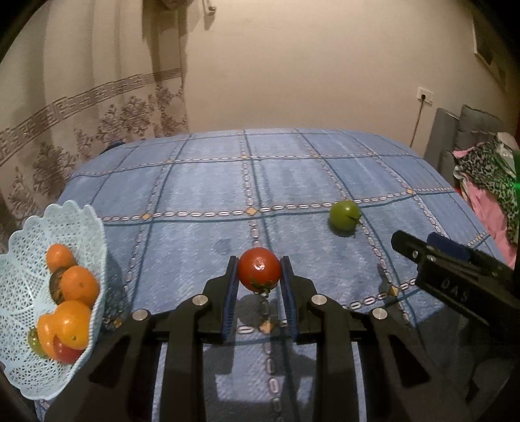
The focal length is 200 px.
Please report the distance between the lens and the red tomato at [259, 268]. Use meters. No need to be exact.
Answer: 0.11
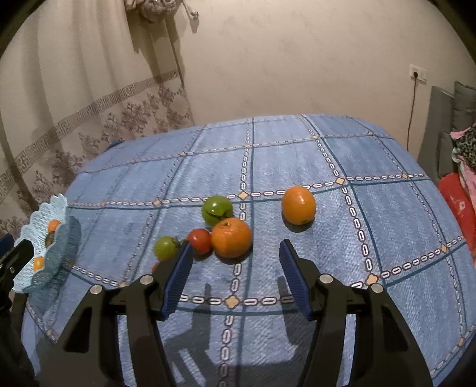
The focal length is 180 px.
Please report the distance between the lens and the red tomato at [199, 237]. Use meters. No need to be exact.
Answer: 0.17
